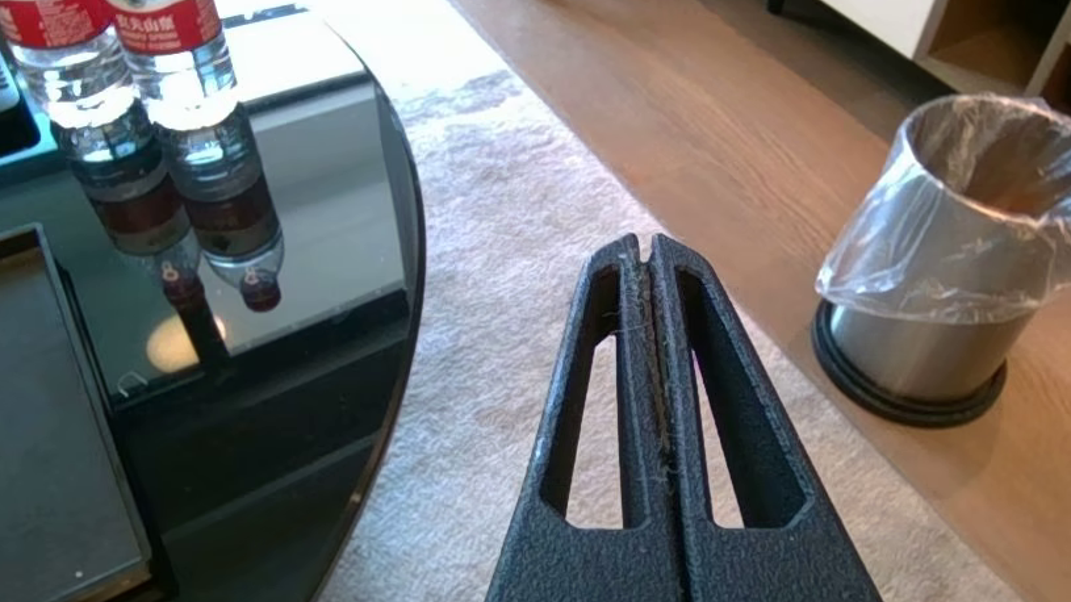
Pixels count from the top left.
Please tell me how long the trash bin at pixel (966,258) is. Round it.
It comes to about 15 inches.
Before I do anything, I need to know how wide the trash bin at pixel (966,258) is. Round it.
Probably around 7 inches.
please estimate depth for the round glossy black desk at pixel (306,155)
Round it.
I'd estimate 22 inches.
